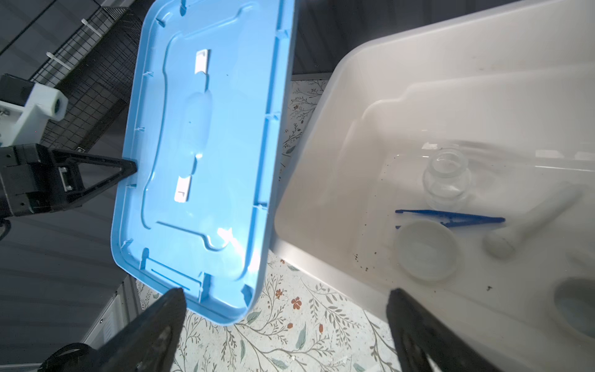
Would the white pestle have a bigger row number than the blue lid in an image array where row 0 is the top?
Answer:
Yes.
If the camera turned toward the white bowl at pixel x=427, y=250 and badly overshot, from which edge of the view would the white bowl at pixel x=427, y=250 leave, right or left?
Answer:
Left.
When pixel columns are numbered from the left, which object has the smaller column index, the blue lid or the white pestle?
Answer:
The blue lid.
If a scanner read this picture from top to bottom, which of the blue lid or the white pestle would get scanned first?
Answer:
The blue lid.
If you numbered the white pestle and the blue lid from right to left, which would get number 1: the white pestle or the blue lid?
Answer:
The white pestle.
